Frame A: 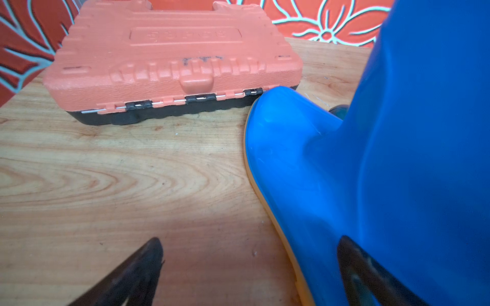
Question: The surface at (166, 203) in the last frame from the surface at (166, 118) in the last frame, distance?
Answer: 4.2 inches

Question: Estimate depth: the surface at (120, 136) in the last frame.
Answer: 8.1 inches

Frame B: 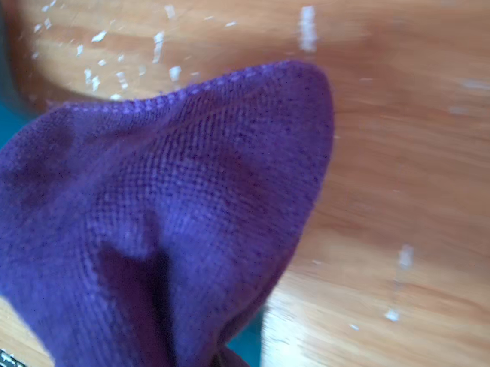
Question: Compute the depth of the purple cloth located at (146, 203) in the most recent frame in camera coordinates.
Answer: 2.6 inches

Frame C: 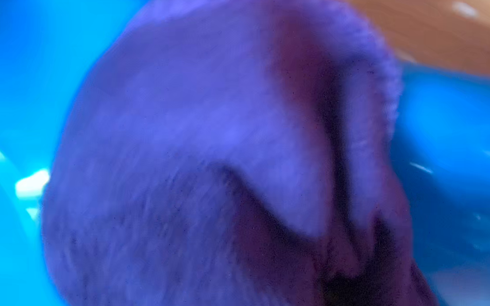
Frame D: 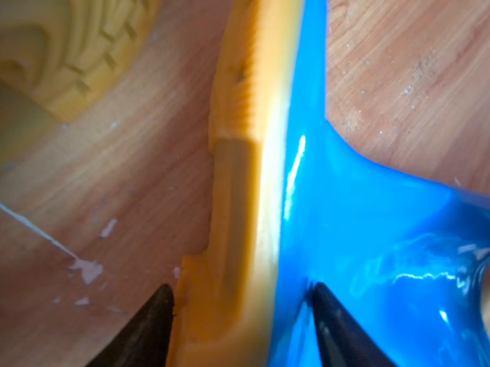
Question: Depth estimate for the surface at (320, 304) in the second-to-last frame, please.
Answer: 3.1 inches

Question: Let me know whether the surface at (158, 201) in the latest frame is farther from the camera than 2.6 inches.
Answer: yes

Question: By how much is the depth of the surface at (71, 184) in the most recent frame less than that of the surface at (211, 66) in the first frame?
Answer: 3.9 inches

